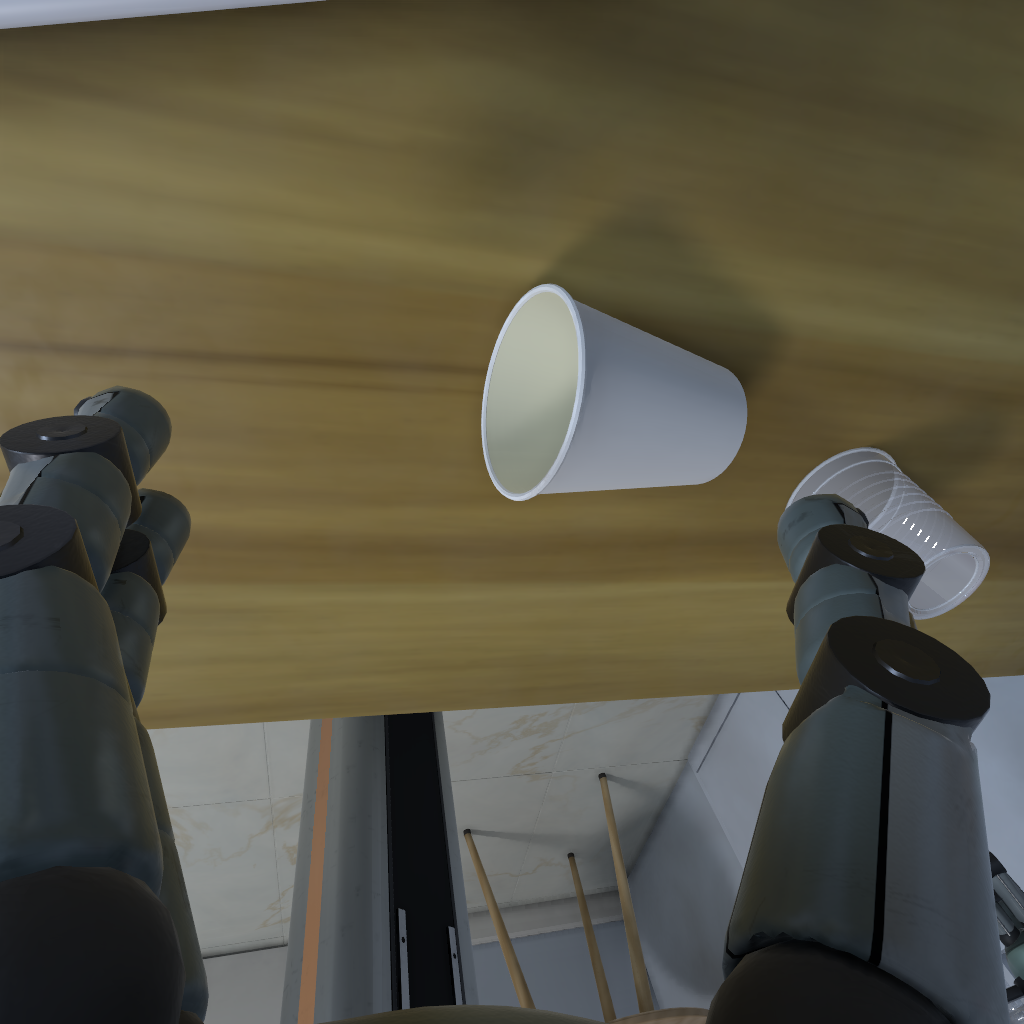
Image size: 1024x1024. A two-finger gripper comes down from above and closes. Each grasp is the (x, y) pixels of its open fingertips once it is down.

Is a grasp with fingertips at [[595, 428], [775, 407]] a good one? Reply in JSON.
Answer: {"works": false, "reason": "finger_hits_object"}

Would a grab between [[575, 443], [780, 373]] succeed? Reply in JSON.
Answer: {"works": false, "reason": "finger_hits_object"}

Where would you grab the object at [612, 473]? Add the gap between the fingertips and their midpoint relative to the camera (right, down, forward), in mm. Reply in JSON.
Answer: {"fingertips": [[592, 491], [662, 307]], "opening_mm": 76, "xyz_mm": [43, -40, 222]}

